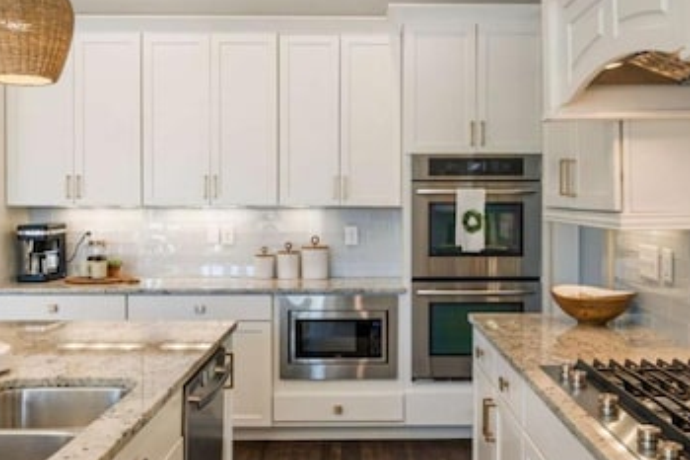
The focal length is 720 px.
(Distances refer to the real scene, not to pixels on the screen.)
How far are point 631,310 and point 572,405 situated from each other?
141 cm

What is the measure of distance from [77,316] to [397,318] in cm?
179

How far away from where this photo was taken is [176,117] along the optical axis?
14.1ft

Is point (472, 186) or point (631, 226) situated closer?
point (631, 226)

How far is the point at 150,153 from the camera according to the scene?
14.1 feet

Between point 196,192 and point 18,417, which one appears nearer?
point 18,417

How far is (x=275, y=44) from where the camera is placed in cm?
427

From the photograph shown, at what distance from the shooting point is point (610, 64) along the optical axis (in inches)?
63.7

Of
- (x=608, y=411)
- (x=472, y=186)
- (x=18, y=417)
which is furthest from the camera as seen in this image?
(x=472, y=186)

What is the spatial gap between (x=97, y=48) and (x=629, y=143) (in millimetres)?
3207

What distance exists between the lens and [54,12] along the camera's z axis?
205 centimetres

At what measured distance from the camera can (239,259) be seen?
4.68m

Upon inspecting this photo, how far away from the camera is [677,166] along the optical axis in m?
2.29

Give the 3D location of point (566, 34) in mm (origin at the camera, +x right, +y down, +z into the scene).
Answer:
(622, -548, 1977)

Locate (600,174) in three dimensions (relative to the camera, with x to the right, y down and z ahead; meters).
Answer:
(0.91, -0.20, 2.52)

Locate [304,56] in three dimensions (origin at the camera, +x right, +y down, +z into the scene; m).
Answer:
(-0.24, -1.03, 4.26)

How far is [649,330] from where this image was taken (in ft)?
8.93

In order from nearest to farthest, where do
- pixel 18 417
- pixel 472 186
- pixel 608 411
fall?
pixel 608 411
pixel 18 417
pixel 472 186

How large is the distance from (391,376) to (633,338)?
1797mm

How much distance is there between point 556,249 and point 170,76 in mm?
2460

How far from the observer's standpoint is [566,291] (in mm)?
2996

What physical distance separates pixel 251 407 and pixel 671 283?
241 cm

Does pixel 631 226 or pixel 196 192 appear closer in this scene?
pixel 631 226
